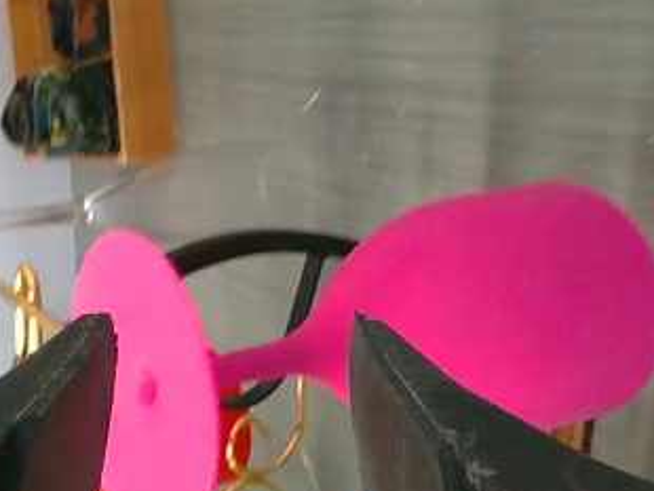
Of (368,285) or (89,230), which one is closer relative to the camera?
(368,285)

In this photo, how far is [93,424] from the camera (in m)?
0.122

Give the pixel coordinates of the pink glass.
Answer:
[486, 293]

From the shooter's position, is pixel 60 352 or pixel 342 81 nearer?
pixel 60 352

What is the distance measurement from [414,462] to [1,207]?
0.909 meters

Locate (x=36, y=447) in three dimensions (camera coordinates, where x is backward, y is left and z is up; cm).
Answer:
(-8.9, 3.2, -2.2)

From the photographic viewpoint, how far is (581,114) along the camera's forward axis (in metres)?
0.391

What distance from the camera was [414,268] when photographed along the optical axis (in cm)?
23.9

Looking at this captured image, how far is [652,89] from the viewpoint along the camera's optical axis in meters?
0.363

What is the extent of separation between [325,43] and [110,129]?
235 millimetres

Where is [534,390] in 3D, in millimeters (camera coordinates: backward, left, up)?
(-244, -59, -41)

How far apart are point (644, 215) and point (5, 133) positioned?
672 mm

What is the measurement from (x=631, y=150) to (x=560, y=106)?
4.2 centimetres

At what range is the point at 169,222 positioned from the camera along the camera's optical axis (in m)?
0.728

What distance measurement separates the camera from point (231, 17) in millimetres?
601

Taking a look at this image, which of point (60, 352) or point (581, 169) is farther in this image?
point (581, 169)

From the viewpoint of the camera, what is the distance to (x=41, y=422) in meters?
0.090

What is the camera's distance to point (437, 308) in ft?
0.763
